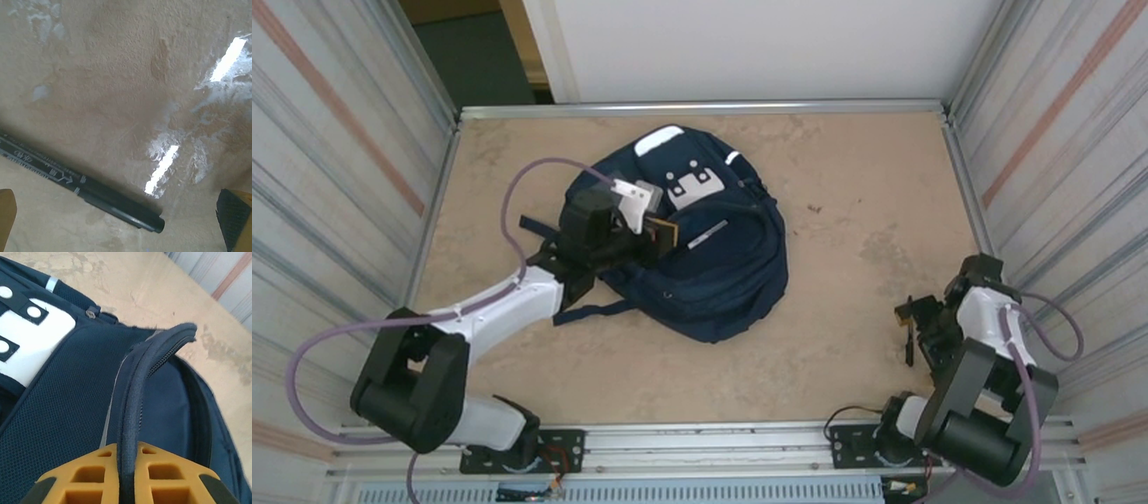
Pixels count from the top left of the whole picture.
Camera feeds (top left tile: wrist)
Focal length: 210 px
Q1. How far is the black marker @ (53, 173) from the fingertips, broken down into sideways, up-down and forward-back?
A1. Left by 2.9 centimeters, up by 1.1 centimeters, forward by 0.5 centimeters

